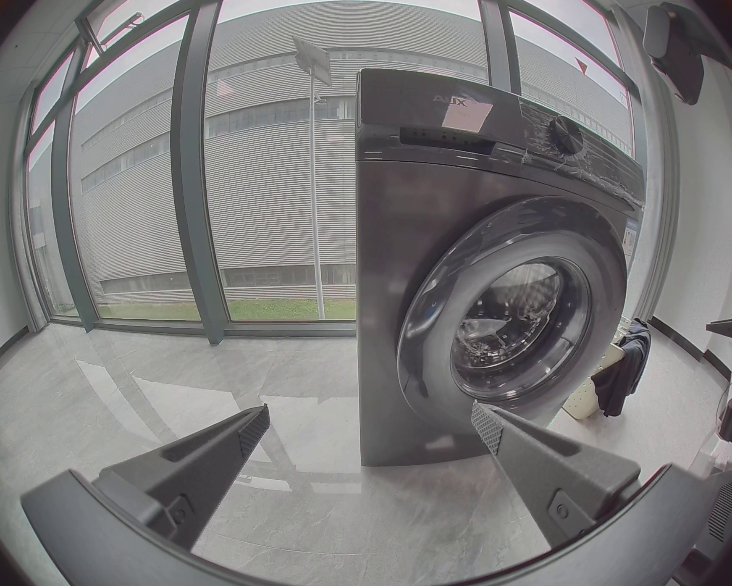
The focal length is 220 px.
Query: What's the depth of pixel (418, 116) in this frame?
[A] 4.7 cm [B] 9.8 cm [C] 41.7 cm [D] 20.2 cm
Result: D
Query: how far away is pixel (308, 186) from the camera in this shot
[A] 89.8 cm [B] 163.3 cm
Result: A
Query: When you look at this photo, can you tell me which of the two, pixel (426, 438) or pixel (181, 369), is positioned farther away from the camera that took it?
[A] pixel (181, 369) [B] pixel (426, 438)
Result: A
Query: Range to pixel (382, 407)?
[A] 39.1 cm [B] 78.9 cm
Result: A
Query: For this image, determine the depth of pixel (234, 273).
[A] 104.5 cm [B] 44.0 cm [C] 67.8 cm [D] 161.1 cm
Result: A
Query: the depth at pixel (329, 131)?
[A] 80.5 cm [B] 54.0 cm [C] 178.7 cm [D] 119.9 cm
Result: A
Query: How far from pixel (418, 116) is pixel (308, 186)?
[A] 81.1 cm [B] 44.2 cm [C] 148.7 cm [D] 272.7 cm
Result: A
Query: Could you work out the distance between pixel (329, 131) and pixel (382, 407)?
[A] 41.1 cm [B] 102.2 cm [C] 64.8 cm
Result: B
